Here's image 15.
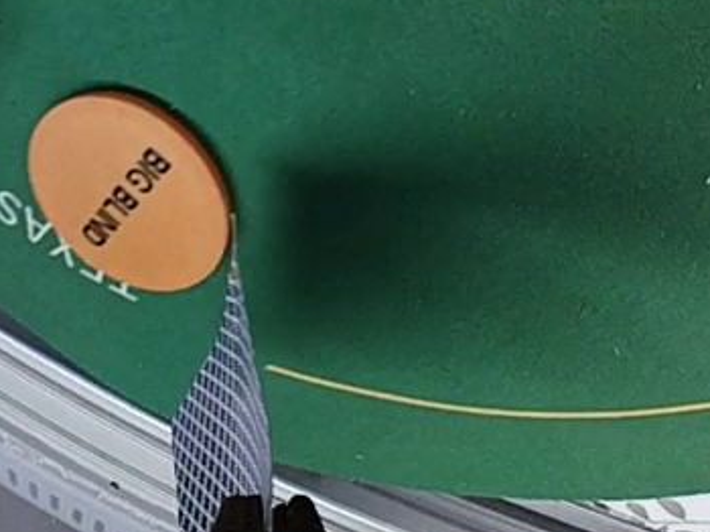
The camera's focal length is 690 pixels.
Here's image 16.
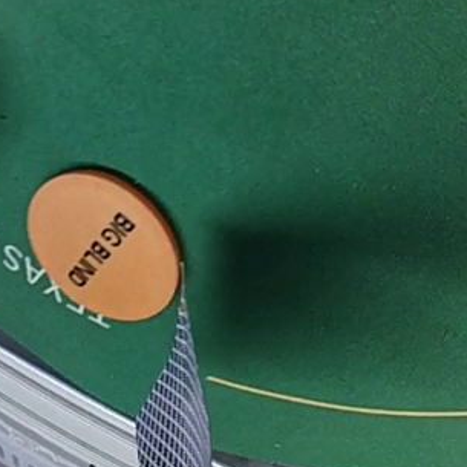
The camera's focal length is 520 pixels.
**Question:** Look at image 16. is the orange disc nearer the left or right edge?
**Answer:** left

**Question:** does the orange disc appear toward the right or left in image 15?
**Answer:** left

